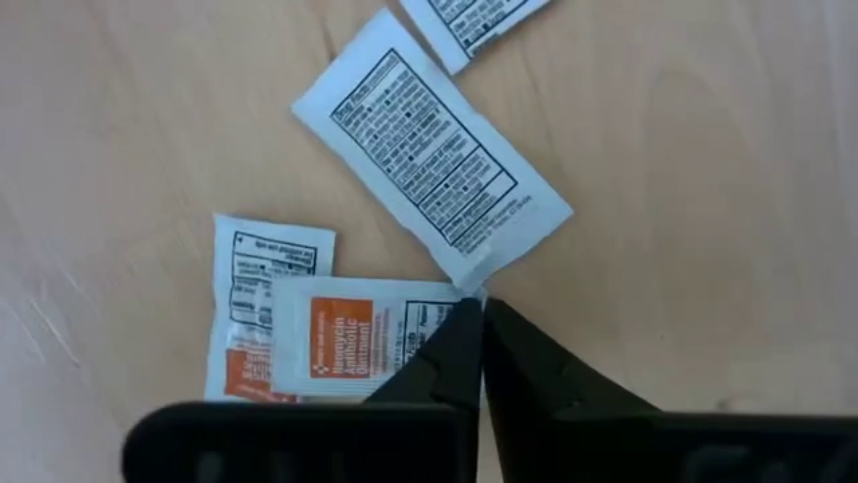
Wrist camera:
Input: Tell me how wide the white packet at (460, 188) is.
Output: approx. 1.2 inches
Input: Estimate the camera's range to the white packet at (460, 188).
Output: approx. 4.0 inches
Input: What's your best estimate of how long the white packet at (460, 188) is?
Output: approx. 2.5 inches
